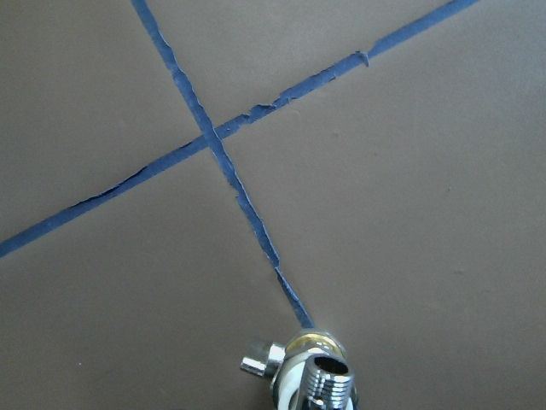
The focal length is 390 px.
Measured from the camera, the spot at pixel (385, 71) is 29.0 centimeters away.
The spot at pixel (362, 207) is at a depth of 28.0 centimeters.
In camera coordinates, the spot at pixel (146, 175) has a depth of 29.3 centimeters.
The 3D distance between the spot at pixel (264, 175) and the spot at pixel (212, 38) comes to 11.5 centimeters.
